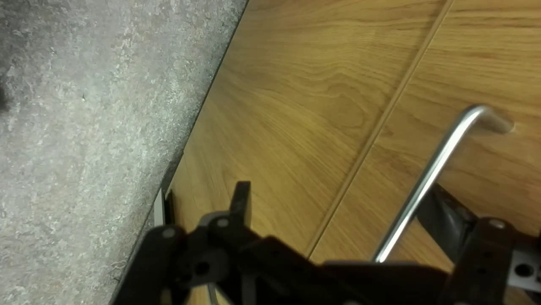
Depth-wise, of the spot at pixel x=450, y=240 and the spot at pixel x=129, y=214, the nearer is the spot at pixel x=450, y=240.
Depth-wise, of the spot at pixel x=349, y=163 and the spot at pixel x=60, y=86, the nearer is the spot at pixel x=349, y=163.
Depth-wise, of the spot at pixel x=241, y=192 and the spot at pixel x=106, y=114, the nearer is the spot at pixel x=241, y=192.
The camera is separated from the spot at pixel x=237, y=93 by 541 millimetres.
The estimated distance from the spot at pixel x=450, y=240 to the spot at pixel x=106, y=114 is 813 millimetres.
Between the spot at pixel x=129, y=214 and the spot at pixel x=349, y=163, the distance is 800 millimetres.
